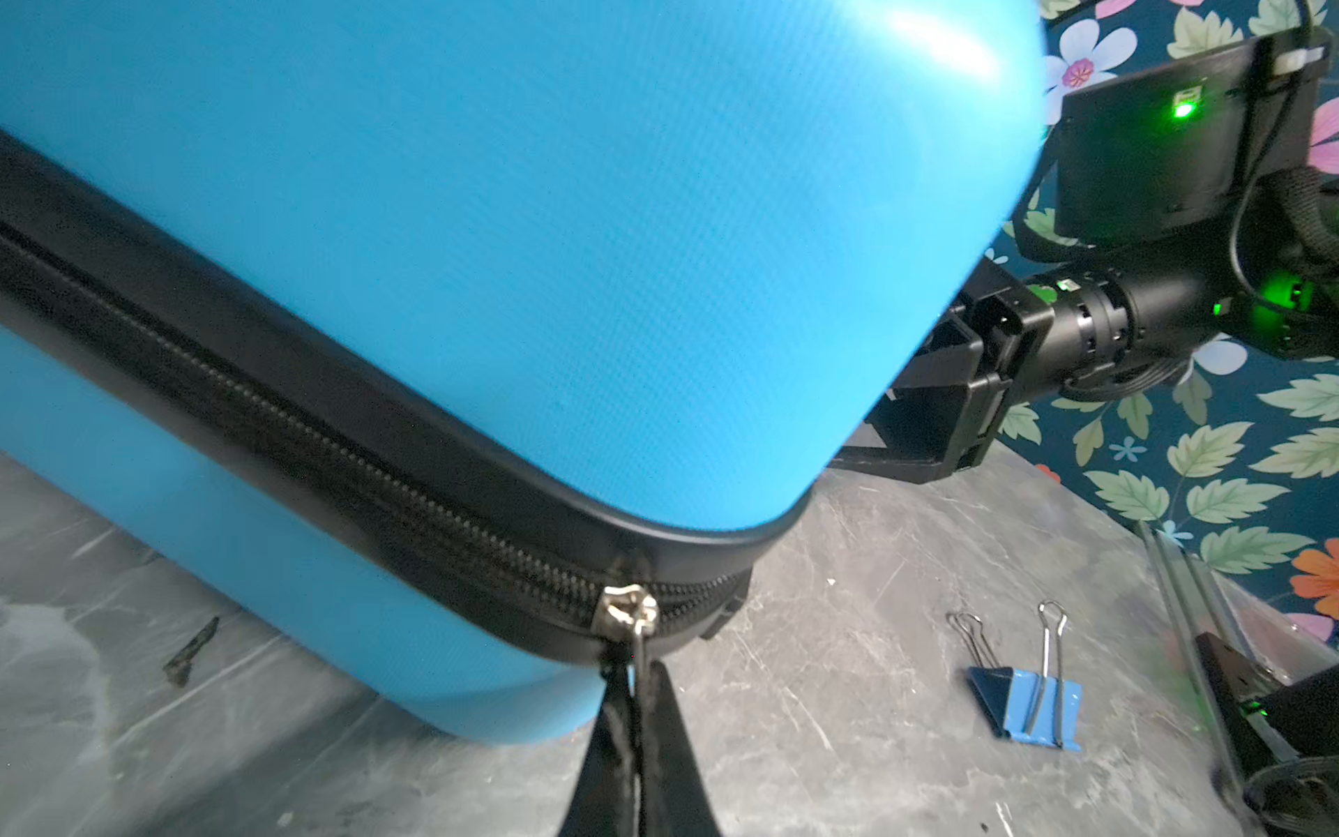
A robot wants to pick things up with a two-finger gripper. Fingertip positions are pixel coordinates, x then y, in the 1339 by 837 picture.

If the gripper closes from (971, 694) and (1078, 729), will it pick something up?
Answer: Yes

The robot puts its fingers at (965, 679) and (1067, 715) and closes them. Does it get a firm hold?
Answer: Yes

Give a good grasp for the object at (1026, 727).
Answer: [[962, 681], [1079, 733]]

